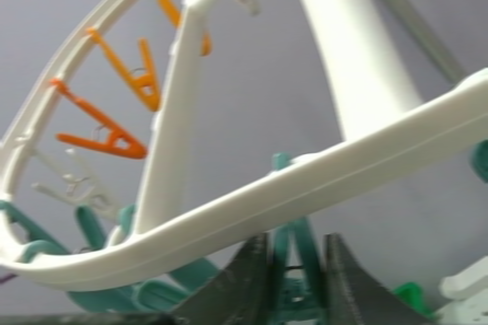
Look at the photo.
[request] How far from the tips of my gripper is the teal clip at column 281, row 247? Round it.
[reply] 1 in
